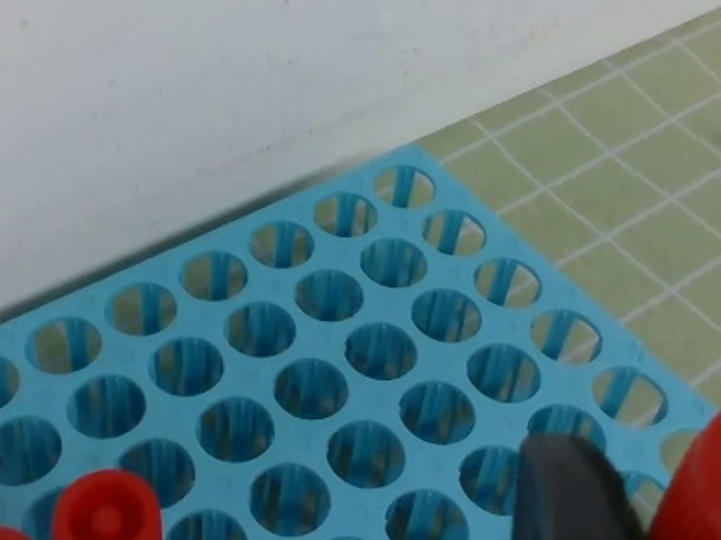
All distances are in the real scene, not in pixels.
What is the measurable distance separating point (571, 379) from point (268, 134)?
0.567ft

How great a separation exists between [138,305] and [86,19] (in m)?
0.116

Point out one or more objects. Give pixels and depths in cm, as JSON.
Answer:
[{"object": "rack", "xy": [311, 338], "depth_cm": 43.1}]

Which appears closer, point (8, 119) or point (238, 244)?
point (8, 119)

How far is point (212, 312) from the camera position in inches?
17.23

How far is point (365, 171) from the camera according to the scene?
1.638 feet

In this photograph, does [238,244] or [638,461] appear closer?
[638,461]

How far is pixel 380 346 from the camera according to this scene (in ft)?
1.460

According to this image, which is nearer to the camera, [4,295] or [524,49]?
[4,295]

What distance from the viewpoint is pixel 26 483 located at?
0.401 meters

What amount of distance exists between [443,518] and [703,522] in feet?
0.998

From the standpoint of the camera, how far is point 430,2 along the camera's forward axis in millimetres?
509

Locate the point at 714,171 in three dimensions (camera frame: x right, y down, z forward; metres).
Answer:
(0.188, -0.053, 0.615)

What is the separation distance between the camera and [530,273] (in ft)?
1.587

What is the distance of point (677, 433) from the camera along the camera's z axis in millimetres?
429

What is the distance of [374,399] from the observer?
414 mm

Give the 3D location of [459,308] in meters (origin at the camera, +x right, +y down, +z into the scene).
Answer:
(0.040, 0.016, 0.461)

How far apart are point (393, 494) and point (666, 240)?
9.85 inches
